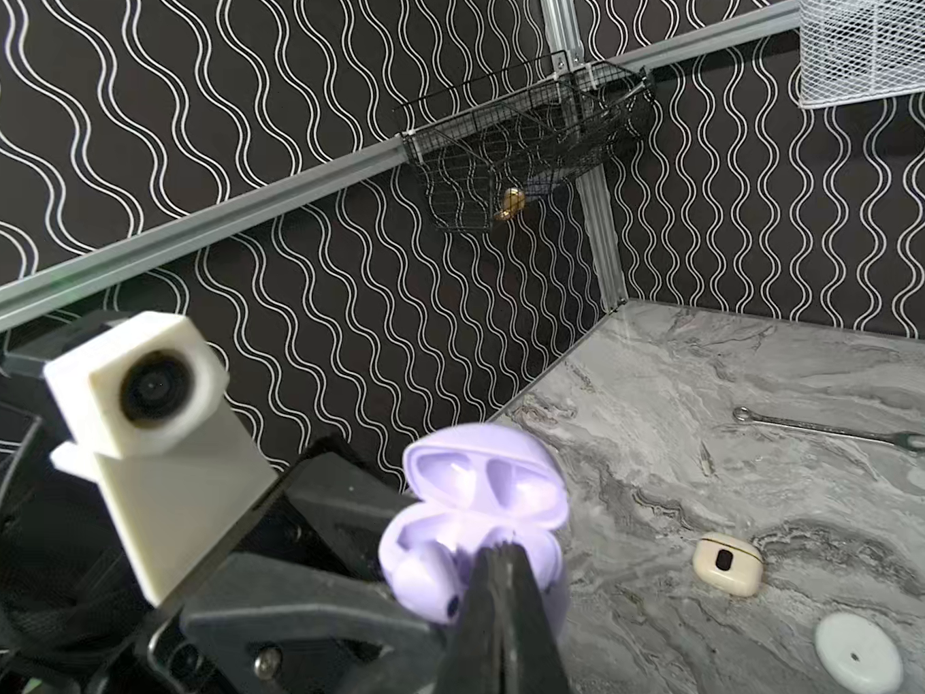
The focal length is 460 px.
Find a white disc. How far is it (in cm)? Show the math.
Location: (857, 650)
Edge pixels: (834, 679), (883, 630)
Span in pixels = √((883 - 834)² + (679 - 630)²) = 69 px
True span ≈ 4.8 cm
Distance = focal length × true span / span in pixels = 460 × 4.8 / 69 = 32.0 cm
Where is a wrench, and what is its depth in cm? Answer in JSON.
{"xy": [906, 440], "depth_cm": 46.4}
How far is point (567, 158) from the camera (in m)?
0.723
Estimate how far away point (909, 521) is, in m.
0.400
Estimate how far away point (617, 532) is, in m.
0.474
